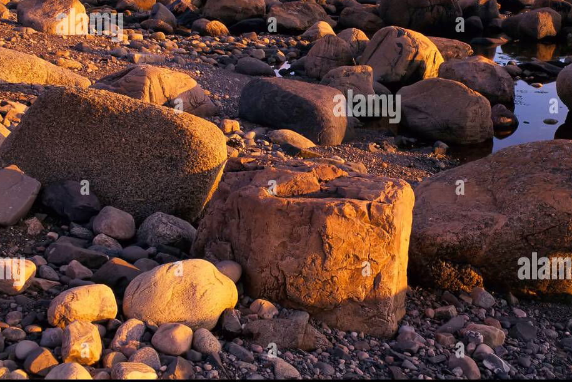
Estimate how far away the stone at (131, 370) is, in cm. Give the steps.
Edge pixels: (111, 370), (155, 370)
Real size ≈ 23.4 cm
Size in the image = 155 - 111 = 44 px
Focal length ≈ 640 px
Distance from the camera = focal length * real size / size in the image = 640 * 23.4 / 44 = 340.4 cm
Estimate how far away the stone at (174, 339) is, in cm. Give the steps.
Edge pixels: (151, 339), (192, 339)
Real size ≈ 24.2 cm
Size in the image = 192 - 151 = 41 px
Distance from the camera = focal length * real size / size in the image = 640 * 24.2 / 41 = 377.8 cm
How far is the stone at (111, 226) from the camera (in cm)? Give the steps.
Edge pixels: (93, 218), (136, 231)
Real size ≈ 36.0 cm
Size in the image = sqrt((136 - 93)^2 + (231 - 218)^2) = 45 px
Distance from the camera = focal length * real size / size in the image = 640 * 36.0 / 45 = 512.0 cm
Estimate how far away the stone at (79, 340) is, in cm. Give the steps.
Edge pixels: (82, 320), (82, 365)
Real size ≈ 24.4 cm
Size in the image = 365 - 320 = 45 px
Distance from the camera = focal length * real size / size in the image = 640 * 24.4 / 45 = 347.0 cm
